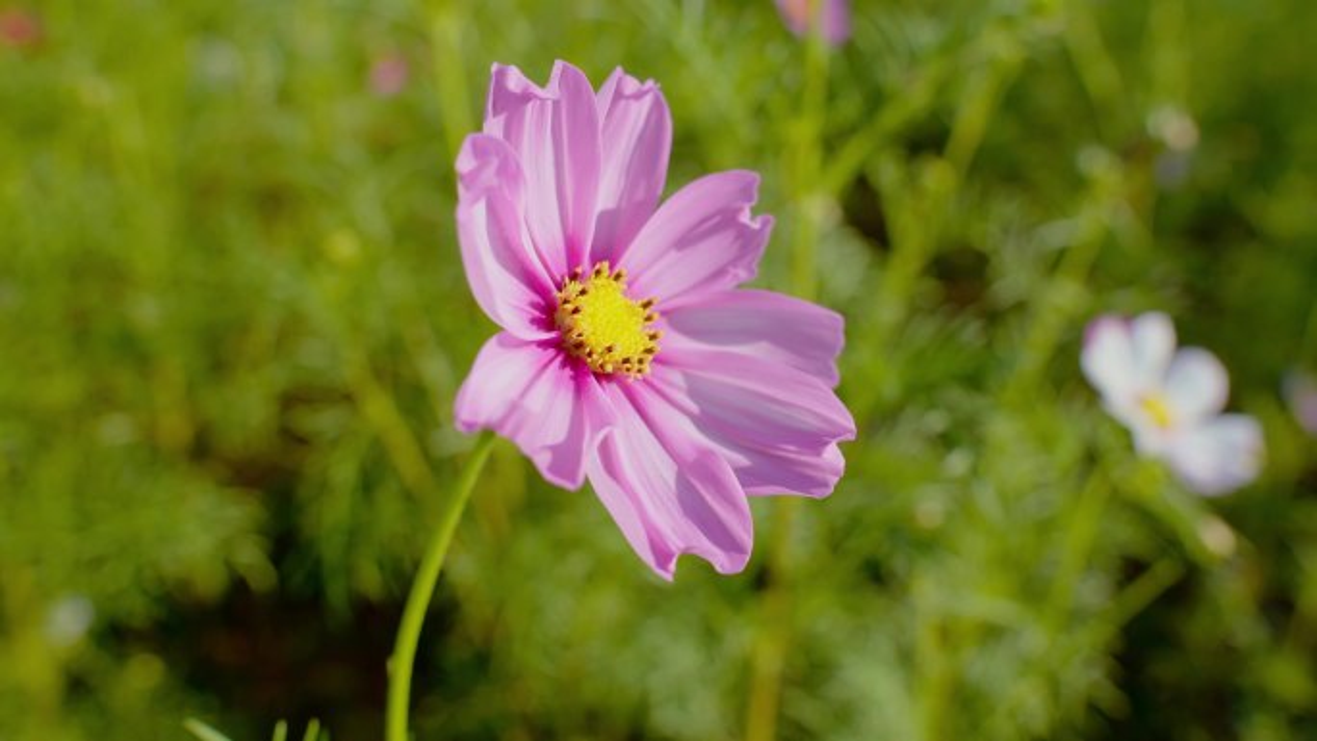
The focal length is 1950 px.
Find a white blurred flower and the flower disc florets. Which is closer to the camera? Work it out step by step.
White blurred flower: pixel (1171, 401), depth ≈ 45.9 cm
Flower disc florets: pixel (605, 322), depth ≈ 25.0 cm
Compare the depths: 25.0 < 45.9
Answer: flower disc florets
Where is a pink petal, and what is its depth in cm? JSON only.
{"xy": [551, 156], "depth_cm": 24.3}
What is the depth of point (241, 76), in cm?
58.9
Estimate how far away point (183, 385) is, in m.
0.52
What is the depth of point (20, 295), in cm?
49.1
